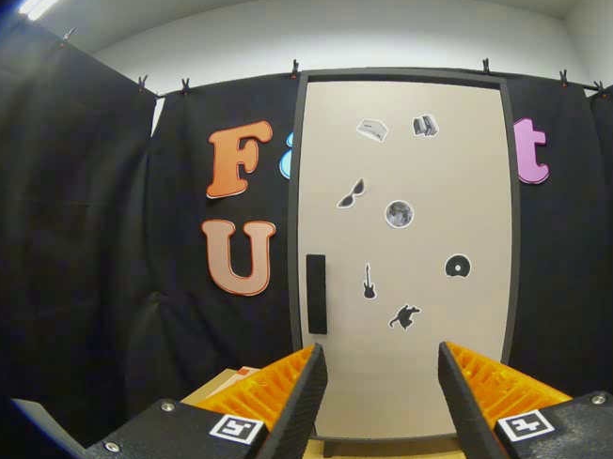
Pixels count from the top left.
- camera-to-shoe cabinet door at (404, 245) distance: 429 millimeters
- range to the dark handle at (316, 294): 452 millimeters
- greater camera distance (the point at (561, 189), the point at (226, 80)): The point at (226, 80)
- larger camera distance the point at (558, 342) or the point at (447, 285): The point at (558, 342)
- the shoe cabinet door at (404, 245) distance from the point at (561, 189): 767 millimeters
